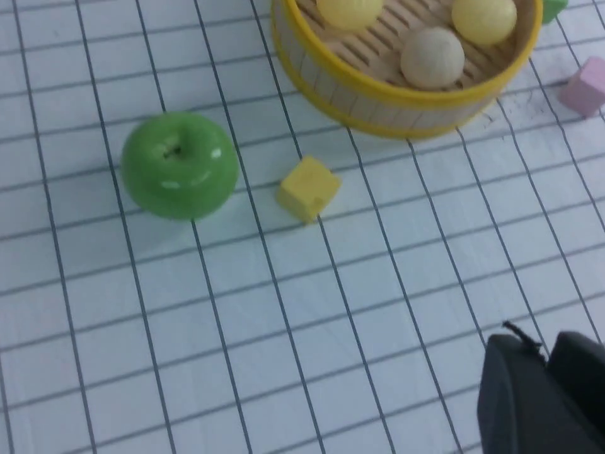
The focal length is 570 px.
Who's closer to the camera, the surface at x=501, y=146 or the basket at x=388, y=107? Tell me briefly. The basket at x=388, y=107 is nearer.
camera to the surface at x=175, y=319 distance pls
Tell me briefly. It's 42.0 centimeters away.
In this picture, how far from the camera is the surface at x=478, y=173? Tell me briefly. Approximately 50.6 centimeters.
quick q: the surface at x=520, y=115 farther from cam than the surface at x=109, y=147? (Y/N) Y
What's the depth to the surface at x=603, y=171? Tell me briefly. It's 53.3 centimeters away.
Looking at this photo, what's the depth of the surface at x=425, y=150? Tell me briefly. I'd say 50.3 centimeters.
